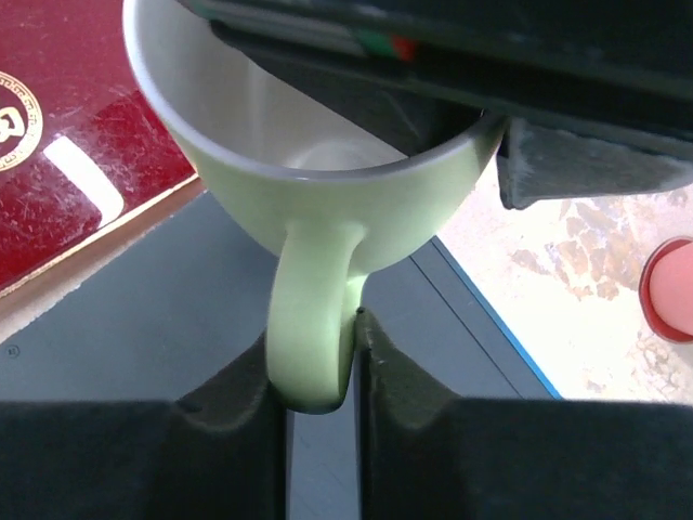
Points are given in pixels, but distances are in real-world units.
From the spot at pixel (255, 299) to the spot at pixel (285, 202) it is 14 cm.
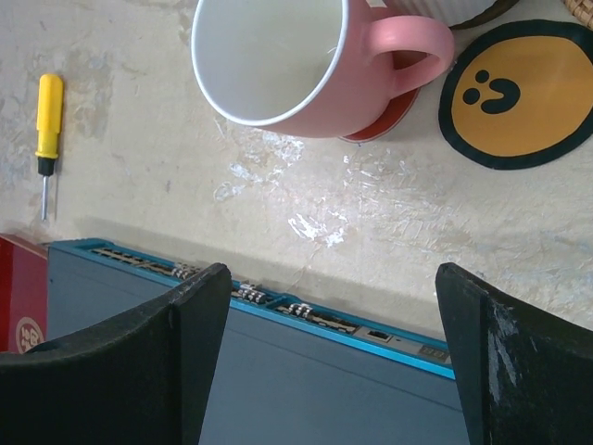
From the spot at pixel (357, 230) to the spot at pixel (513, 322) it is 19 cm.
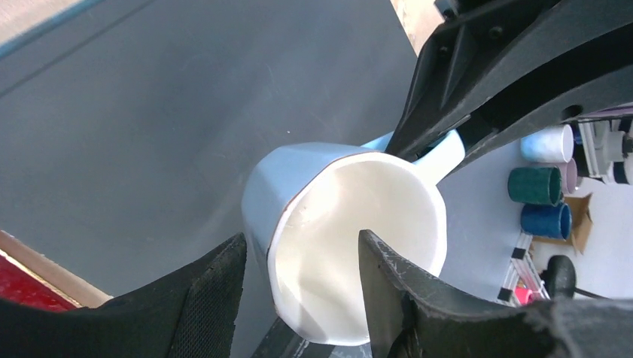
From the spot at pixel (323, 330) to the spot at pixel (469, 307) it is 11 cm.
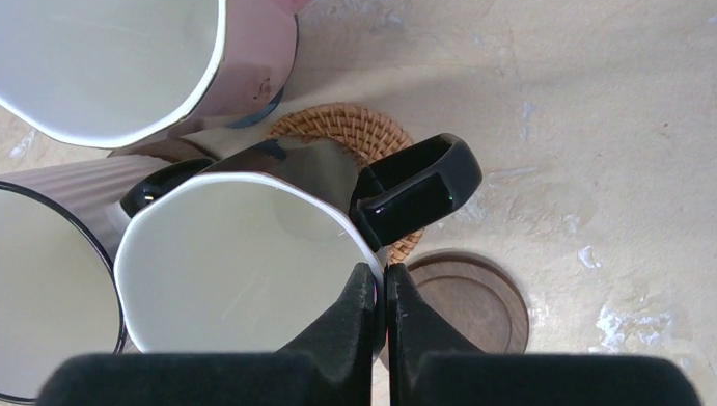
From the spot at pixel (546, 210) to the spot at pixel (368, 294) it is 16 cm.
